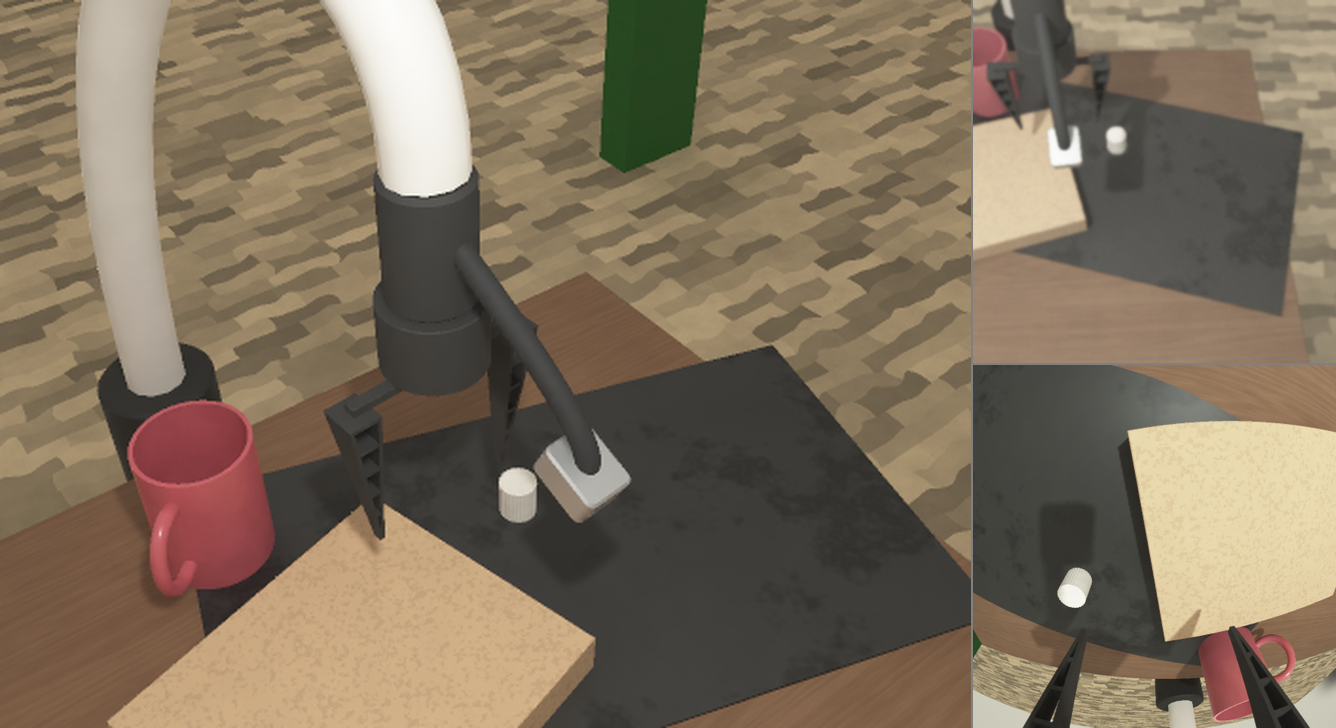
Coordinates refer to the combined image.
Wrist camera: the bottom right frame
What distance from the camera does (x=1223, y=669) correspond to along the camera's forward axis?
185mm

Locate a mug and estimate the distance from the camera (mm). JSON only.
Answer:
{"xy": [1229, 673], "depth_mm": 177}

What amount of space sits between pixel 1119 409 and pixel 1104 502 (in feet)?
0.244

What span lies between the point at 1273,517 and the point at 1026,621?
11.50 inches

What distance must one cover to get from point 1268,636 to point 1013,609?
31.9cm

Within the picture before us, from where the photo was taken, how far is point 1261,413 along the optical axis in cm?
13.1

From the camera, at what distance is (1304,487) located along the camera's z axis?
12.7 centimetres

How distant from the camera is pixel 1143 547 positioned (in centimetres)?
17.6

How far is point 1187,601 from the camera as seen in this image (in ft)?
0.543

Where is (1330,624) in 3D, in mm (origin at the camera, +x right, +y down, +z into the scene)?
(339, 148, 269)

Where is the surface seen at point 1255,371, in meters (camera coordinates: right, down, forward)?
(0.088, -0.147, 0.114)

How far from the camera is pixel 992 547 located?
16.7 centimetres

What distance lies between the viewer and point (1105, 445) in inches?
5.44

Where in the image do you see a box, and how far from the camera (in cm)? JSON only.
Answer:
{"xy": [1243, 518], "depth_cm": 13.6}

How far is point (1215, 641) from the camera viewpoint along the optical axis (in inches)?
8.73

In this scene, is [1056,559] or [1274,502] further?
[1056,559]

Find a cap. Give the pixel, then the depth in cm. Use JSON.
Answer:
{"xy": [1075, 587], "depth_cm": 15.9}

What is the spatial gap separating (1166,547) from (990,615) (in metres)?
0.270

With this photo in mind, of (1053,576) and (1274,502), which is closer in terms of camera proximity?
(1274,502)
